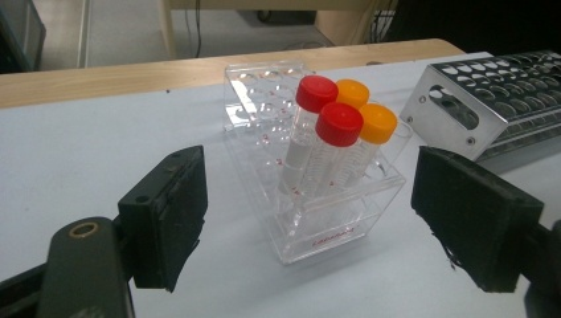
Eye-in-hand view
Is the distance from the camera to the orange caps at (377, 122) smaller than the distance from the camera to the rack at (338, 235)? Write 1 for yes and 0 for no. 1
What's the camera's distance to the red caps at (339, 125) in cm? The scene depth at the red caps at (339, 125) is 12.7 centimetres.
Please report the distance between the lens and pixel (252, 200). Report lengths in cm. The camera is separated from pixel (252, 200) by 24.6 centimetres.
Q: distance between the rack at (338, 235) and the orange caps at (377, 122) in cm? As the crow flies, the rack at (338, 235) to the orange caps at (377, 122) is 10.2 centimetres.
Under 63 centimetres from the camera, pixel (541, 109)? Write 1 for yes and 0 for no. 1
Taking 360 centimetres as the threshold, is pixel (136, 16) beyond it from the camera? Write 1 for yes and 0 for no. 0
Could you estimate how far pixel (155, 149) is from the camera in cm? From the lens, pixel (155, 149) is about 26.9 centimetres away.
